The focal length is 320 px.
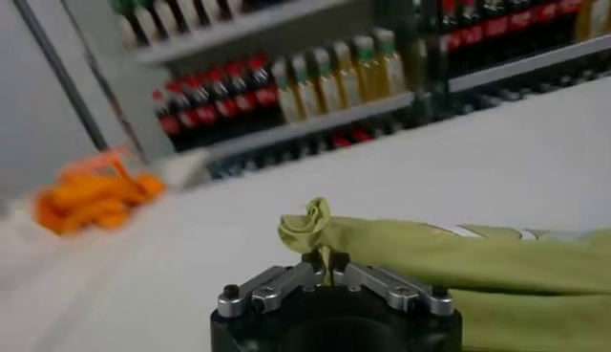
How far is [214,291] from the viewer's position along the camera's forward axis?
0.35 metres

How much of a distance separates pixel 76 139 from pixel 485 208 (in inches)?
80.71

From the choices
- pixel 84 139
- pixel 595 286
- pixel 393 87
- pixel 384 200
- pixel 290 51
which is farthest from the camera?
pixel 84 139

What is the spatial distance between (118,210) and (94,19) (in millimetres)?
817

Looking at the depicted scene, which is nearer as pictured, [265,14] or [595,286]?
[595,286]

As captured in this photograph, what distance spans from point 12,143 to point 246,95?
5.249 feet

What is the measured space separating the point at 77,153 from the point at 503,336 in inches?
83.96

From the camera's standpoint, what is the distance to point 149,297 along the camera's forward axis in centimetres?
37.1

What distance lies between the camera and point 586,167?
355 millimetres

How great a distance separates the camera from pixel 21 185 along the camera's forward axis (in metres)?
1.85

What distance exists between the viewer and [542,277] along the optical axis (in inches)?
9.81

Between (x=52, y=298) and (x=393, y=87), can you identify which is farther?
(x=393, y=87)

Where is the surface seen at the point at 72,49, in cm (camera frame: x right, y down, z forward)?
(-116.7, -65.6, 155.7)

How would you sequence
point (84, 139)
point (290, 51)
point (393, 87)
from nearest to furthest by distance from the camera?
1. point (393, 87)
2. point (290, 51)
3. point (84, 139)

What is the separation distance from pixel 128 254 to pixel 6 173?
6.585 feet

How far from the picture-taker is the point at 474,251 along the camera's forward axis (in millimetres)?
260

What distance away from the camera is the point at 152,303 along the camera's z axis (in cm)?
35.9

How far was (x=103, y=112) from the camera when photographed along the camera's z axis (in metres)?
1.68

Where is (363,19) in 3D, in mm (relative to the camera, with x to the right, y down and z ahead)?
(225, -629, 1225)

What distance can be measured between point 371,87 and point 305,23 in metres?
0.42

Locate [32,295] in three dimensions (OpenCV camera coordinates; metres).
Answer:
(-0.394, 0.164, 0.451)

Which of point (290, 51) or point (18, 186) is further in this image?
point (18, 186)

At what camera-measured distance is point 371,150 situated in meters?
0.55
